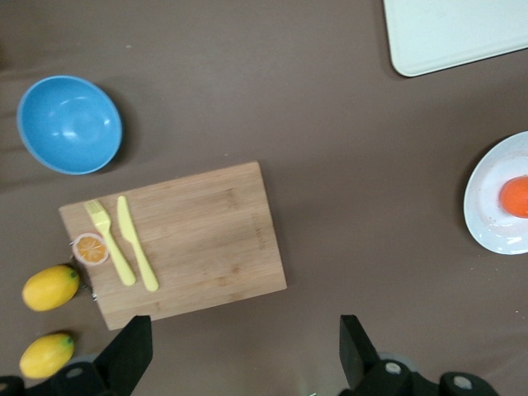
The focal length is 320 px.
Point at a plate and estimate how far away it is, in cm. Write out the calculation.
Location: (495, 223)
Edge pixels: (495, 146), (495, 252)
Apparent span = 252 - 146 = 106 px
Real span ~ 19.8 cm
Depth = focal length * real span / apparent span = 320 * 19.8 / 106 = 59.8 cm
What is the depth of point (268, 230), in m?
0.550
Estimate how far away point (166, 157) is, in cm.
51.6
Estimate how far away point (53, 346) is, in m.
0.539
